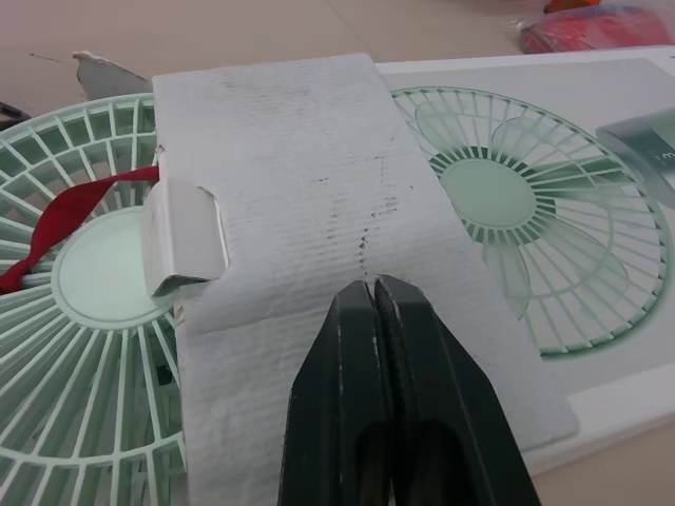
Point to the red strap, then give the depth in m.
(64, 227), 0.110 metres
